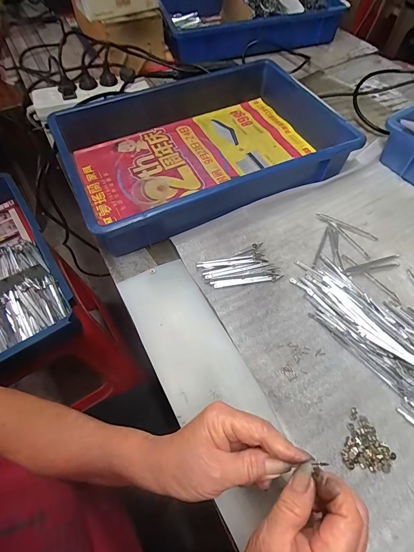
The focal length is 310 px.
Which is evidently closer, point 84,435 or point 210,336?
point 84,435

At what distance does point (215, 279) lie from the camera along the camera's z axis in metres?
0.416

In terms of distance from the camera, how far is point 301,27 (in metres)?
0.700

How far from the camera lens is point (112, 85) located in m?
0.608

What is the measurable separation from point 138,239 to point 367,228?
340 millimetres

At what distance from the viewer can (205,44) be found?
0.681m

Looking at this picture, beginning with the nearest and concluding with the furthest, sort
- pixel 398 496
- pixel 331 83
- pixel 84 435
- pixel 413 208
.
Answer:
pixel 84 435
pixel 398 496
pixel 413 208
pixel 331 83

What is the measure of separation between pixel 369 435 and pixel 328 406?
4.5 centimetres

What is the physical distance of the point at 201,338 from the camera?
371 mm

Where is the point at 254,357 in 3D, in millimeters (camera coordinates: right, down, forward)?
(55, 95, 359)

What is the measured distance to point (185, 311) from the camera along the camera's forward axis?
0.387 meters

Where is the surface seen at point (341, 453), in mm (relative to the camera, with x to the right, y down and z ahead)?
(134, 177, 309)

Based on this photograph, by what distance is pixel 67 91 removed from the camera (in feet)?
1.907

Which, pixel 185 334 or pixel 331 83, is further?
pixel 331 83

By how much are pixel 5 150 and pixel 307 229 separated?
1.303m

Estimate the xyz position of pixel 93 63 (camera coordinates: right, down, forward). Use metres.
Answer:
(-0.240, -0.448, 0.654)

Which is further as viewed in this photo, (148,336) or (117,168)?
(117,168)

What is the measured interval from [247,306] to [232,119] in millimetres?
394

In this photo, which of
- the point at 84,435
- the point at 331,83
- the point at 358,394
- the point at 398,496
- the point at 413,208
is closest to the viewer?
the point at 84,435

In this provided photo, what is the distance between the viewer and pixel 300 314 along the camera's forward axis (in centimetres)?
39.5

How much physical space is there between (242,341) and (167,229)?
18.2 centimetres

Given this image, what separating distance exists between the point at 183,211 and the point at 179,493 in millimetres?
306

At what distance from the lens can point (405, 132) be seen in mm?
471
